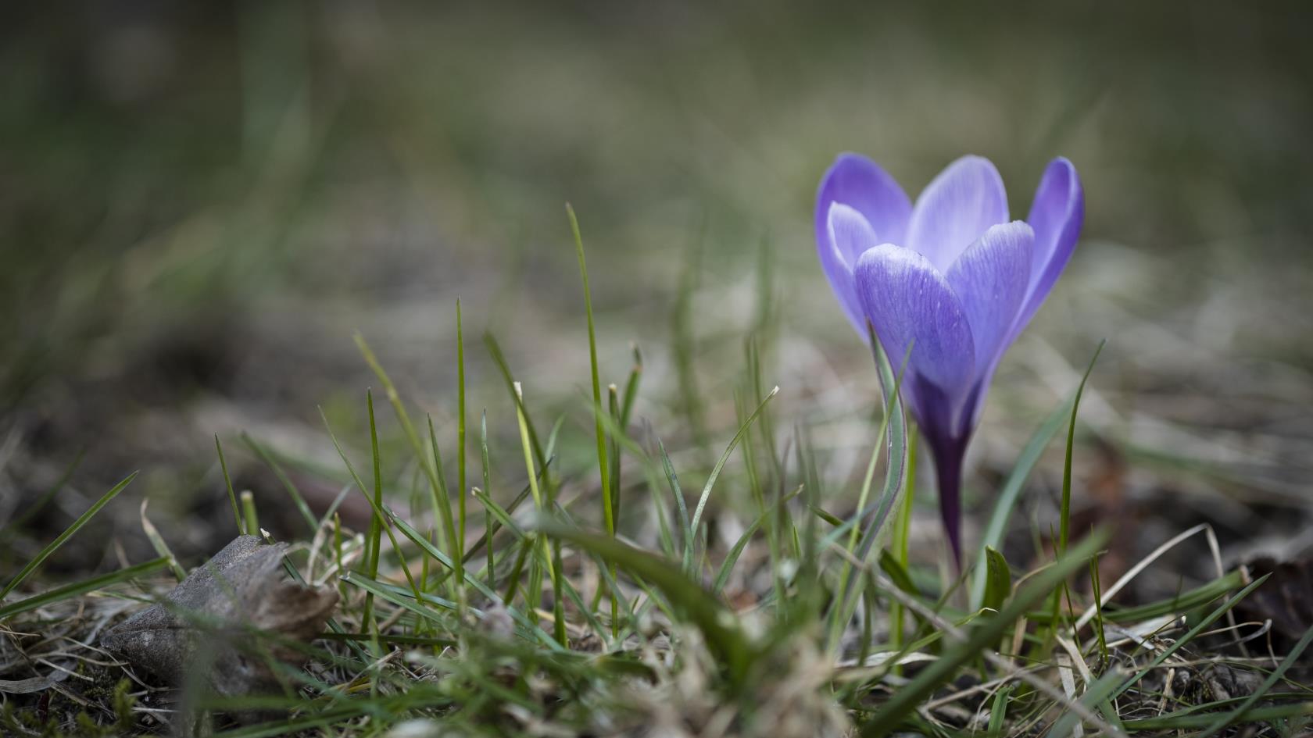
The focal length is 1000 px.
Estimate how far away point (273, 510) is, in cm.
28.9
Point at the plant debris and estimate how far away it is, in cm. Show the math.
Pixel: (227, 622)
Edges: (104, 647), (332, 589)
Apparent size = sqrt((332 - 104)**2 + (647 - 589)**2) = 235 px
True size ~ 4.2 cm
Depth = focal length * true size / apparent size = 1000 * 4.2 / 235 = 17.9 cm
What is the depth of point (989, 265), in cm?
19.2
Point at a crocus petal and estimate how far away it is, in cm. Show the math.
Pixel: (919, 327)
Edges: (881, 244), (956, 423)
Apparent size = sqrt((956 - 881)**2 + (423 - 244)**2) = 194 px
True size ~ 3.8 cm
Depth = focal length * true size / apparent size = 1000 * 3.8 / 194 = 19.6 cm
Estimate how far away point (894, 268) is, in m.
0.19
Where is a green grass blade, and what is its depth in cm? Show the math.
Pixel: (595, 379)
Edges: (569, 205), (611, 533)
Apparent size = sqrt((611 - 569)**2 + (533 - 205)**2) = 331 px
True size ~ 6.2 cm
Depth = focal length * true size / apparent size = 1000 * 6.2 / 331 = 18.7 cm
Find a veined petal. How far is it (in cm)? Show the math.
Pixel: (1052, 231)
Edges: (1019, 333), (1067, 162)
Apparent size = sqrt((1067 - 1019)**2 + (333 - 162)**2) = 178 px
True size ~ 3.6 cm
Depth = focal length * true size / apparent size = 1000 * 3.6 / 178 = 20.2 cm
